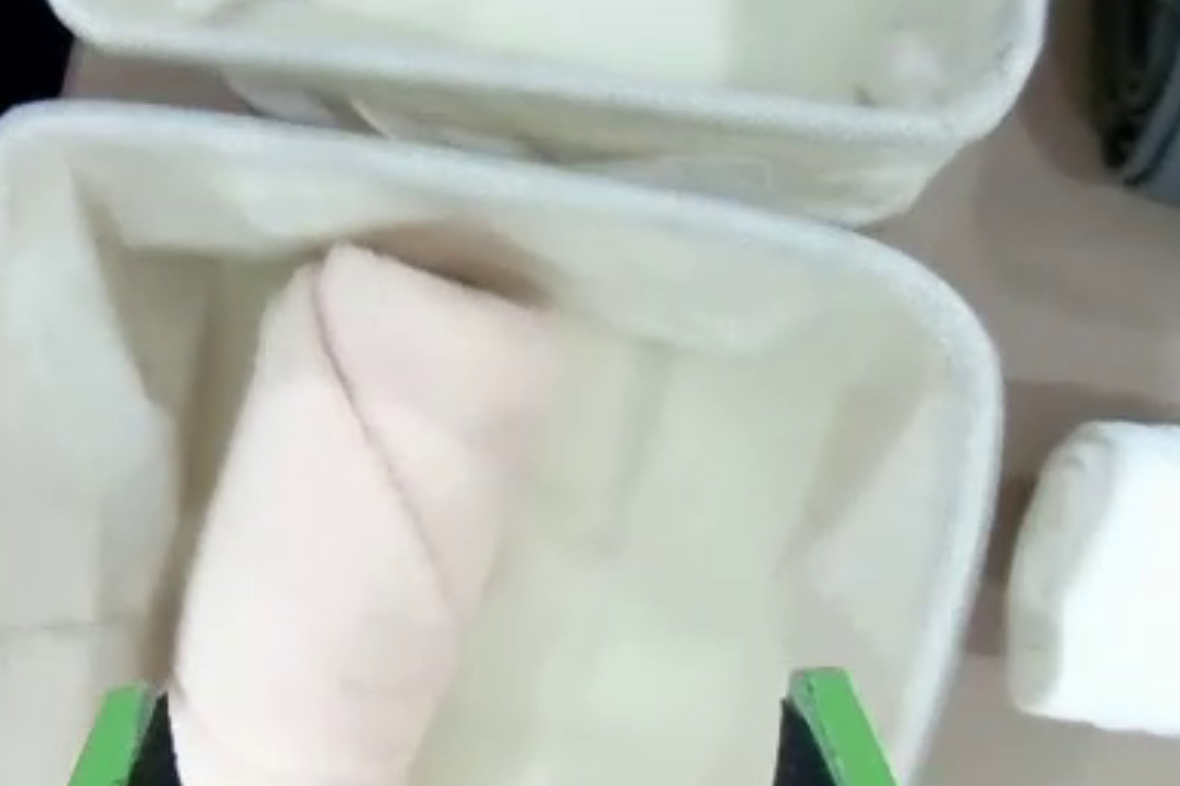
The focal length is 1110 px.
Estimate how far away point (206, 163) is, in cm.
22.4
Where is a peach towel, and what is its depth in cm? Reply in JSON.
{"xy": [356, 604], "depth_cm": 26.8}
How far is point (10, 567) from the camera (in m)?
0.27
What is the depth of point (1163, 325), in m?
0.29
